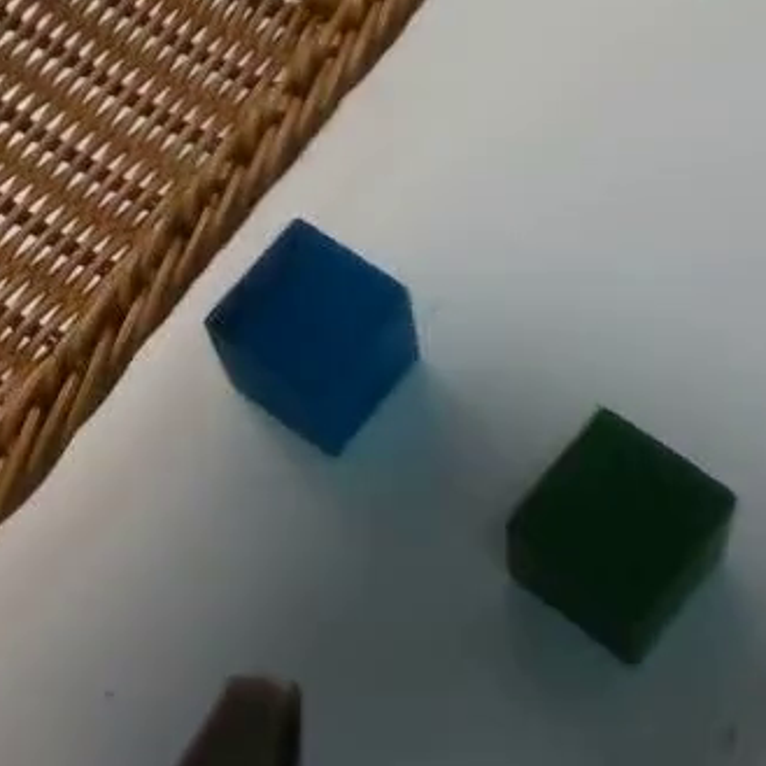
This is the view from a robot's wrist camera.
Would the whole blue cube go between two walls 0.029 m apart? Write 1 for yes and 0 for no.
0
